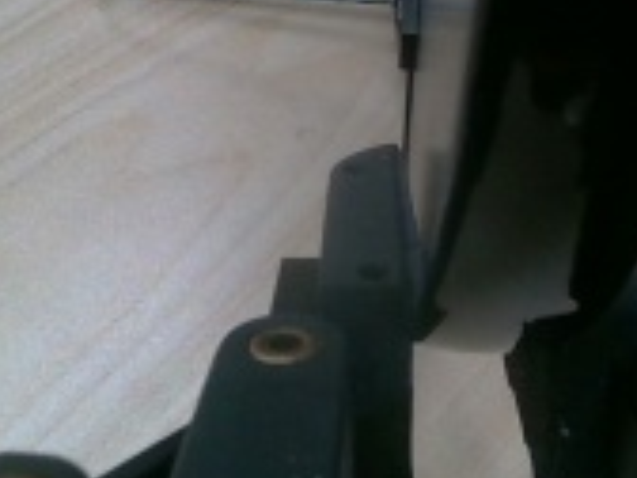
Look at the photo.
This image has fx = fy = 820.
Operator: Which of the spot at [479, 411] or the spot at [434, 309] is the shorter distance from the camera?
Robot: the spot at [434, 309]
Operator: Which of the spot at [544, 373] or the spot at [221, 233] is the shorter distance from the camera?
Robot: the spot at [544, 373]
Operator: Which of the spot at [191, 259] or the spot at [449, 331] is the shorter distance from the camera?
Robot: the spot at [449, 331]
Operator: How far is the spot at [551, 449] from where the picture was taken?
Robot: 8 cm
Operator: Based on this photo, what's the distance between the spot at [544, 373] and the spot at [191, 259]?
Robot: 10 cm
Operator: Q: distance between the spot at [479, 411] and the spot at [551, 449]?
Robot: 8 cm
Operator: Distance, the spot at [434, 309] to the spot at [221, 233]?
Robot: 10 cm
